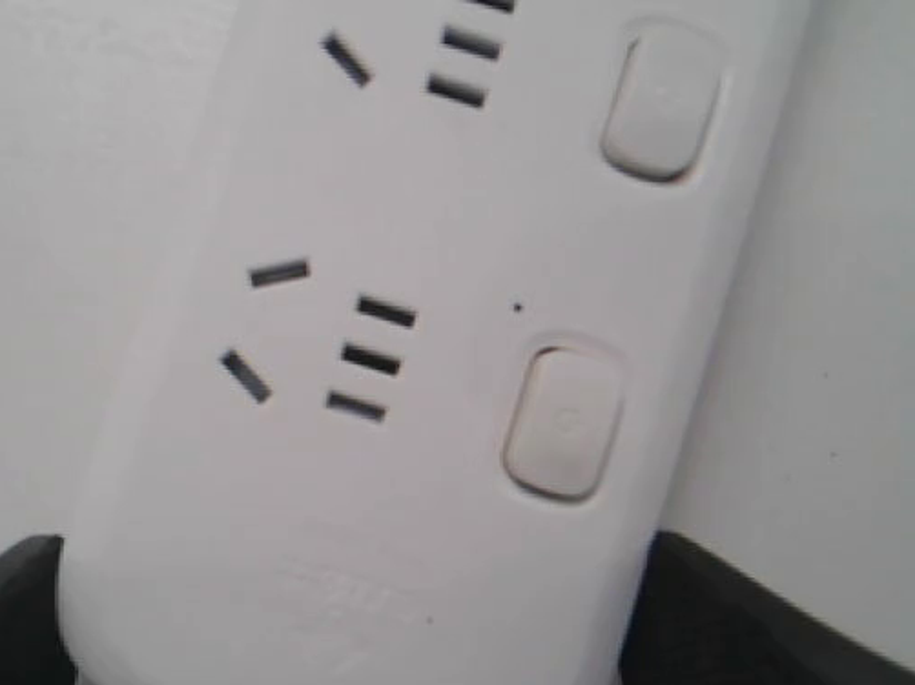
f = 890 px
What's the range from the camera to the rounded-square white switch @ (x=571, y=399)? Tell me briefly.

Depth: 111 mm.

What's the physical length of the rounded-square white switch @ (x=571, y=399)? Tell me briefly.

It comes to about 18 mm.

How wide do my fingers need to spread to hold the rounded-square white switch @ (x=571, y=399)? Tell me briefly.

It measures about 12 mm.

